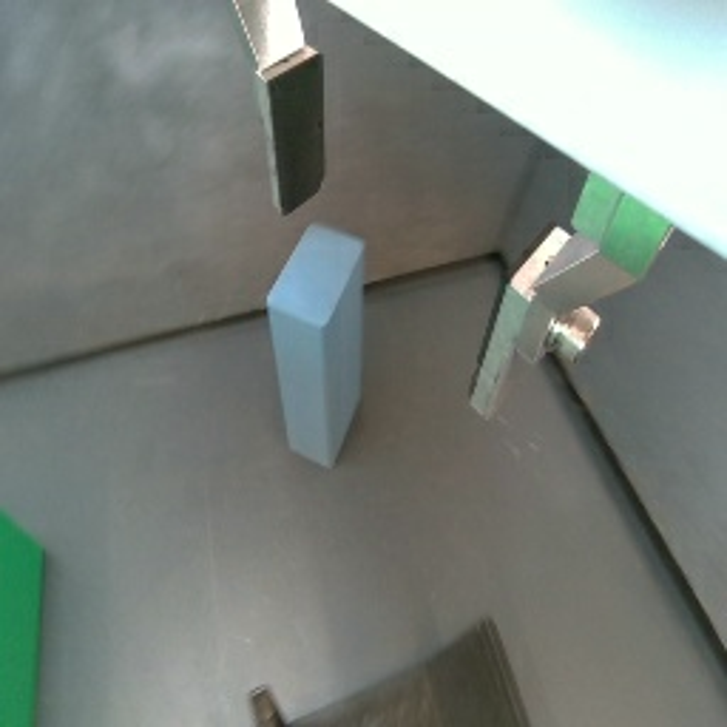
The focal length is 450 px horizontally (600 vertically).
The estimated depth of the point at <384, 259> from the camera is 35.4 cm.
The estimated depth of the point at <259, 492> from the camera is 27.5 cm.
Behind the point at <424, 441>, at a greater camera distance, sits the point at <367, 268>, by 5.9 cm.
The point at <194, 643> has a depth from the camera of 23.3 cm.
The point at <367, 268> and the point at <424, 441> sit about 11.8 cm from each other.
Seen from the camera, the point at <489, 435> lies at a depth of 29.6 cm.
